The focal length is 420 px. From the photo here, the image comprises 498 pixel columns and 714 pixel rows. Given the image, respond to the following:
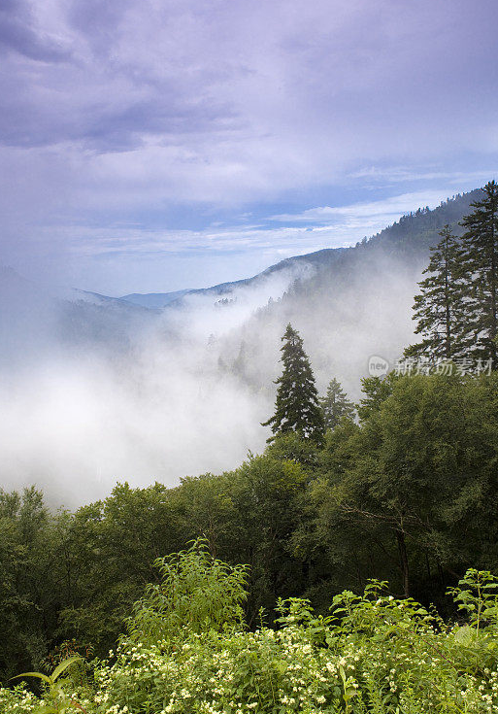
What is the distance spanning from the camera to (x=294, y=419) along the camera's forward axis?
29296 millimetres

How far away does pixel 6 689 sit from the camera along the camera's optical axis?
3701 millimetres

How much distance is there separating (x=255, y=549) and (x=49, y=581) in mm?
9754

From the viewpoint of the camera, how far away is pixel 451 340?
88.0 feet

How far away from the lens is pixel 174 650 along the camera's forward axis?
4467 mm

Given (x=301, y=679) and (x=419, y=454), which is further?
(x=419, y=454)

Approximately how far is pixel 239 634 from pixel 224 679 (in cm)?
69

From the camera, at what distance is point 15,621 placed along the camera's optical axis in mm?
17684

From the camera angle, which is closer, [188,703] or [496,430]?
[188,703]

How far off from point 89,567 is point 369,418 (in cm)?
1473

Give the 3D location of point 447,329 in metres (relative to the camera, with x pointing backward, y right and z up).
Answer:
(-27.21, 13.02, 1.74)

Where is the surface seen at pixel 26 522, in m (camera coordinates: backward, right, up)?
(-20.47, -10.84, -8.10)

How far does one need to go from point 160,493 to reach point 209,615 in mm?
16390

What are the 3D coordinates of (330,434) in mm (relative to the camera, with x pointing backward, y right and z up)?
(-20413, 4035, -3855)

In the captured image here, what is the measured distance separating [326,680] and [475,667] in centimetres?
128

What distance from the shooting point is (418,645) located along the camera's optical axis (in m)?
3.55

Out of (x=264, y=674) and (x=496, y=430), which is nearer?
(x=264, y=674)

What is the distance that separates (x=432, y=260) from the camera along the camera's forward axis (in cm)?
2934

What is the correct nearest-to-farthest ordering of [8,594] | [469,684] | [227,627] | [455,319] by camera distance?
[469,684] < [227,627] < [8,594] < [455,319]

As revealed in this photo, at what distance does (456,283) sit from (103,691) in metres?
30.6

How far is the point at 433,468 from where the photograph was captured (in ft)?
48.9

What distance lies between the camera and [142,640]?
187 inches

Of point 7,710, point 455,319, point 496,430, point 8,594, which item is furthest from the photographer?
point 455,319
